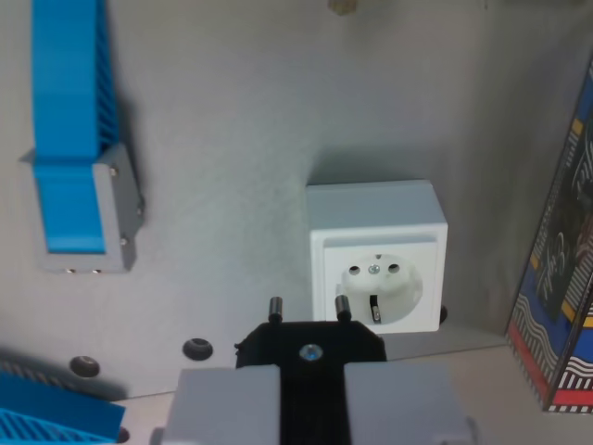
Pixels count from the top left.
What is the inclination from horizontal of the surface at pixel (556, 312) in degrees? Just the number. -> 89
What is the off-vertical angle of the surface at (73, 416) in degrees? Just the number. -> 1
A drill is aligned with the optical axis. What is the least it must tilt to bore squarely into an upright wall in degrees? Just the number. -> 61
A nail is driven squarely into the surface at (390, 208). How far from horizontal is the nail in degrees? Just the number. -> 3
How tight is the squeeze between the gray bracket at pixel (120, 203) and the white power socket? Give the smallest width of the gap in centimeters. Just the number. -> 8.2
